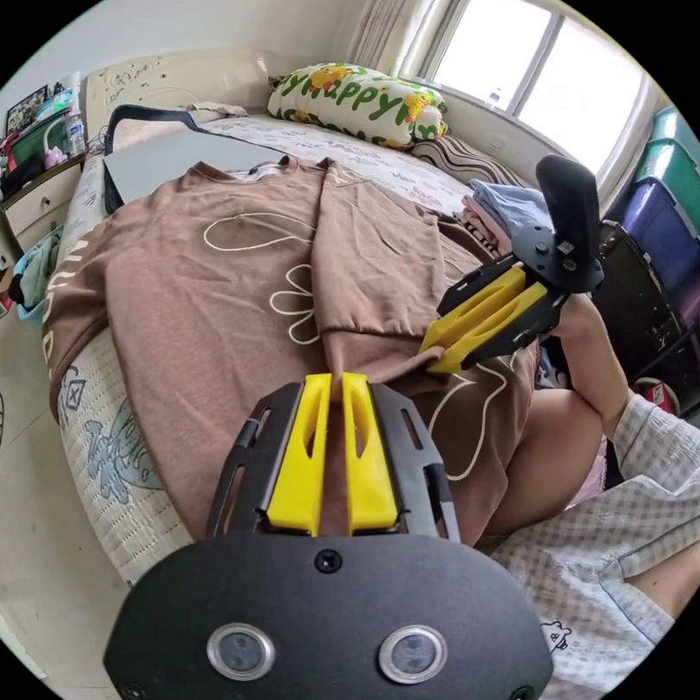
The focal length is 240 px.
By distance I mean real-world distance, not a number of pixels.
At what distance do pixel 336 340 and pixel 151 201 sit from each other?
1.258ft

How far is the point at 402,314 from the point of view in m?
0.229

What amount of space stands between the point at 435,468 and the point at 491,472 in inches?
6.20

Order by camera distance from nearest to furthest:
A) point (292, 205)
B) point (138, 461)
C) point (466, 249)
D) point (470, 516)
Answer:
1. point (138, 461)
2. point (470, 516)
3. point (292, 205)
4. point (466, 249)

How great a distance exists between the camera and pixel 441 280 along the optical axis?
0.980 feet

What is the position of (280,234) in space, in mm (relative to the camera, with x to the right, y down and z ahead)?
(-81, -140, 269)

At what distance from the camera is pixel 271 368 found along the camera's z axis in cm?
17.3

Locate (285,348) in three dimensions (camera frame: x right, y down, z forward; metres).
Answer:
(-0.050, -0.002, 0.186)

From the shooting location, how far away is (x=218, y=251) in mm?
232

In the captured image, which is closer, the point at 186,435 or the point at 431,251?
the point at 186,435

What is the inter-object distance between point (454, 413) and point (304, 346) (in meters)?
0.137

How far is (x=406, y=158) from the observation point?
0.983 metres

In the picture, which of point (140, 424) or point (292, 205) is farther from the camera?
point (292, 205)

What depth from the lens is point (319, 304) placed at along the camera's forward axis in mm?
206

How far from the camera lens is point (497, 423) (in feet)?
0.656

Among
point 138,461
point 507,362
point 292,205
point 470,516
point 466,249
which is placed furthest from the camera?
point 466,249

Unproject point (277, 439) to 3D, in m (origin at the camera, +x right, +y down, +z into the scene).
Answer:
(-0.026, 0.031, 0.080)

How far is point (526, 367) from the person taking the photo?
27.0cm

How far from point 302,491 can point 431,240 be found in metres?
0.409

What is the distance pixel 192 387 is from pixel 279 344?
74 mm

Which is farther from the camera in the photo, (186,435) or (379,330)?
(379,330)

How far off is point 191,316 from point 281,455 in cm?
16.5

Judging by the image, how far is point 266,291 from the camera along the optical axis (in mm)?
215
